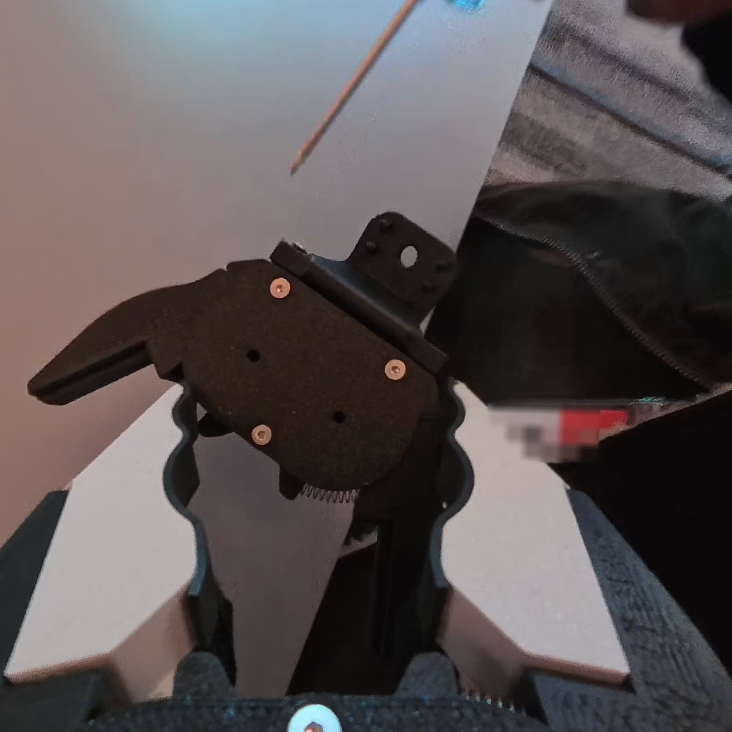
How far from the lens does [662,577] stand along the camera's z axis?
0.181 metres

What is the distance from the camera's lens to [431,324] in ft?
0.883

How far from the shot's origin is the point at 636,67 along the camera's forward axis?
1710mm

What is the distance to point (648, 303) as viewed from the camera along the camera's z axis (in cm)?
26.8

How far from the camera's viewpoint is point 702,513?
18.2 cm

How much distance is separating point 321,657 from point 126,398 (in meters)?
0.141

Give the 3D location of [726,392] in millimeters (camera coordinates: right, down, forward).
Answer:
(138, 14, 189)

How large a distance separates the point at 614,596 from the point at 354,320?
0.088 meters

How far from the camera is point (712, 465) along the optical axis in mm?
185

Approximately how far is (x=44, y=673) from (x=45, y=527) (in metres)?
0.029

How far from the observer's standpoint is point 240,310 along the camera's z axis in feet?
0.424

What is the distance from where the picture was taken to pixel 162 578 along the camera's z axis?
0.064 metres

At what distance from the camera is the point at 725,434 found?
0.186 metres

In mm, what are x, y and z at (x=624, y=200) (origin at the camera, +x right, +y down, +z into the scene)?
(160, -99, 321)

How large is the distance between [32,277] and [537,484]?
0.226 m

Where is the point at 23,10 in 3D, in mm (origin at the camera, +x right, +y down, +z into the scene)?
(-190, -191, 256)
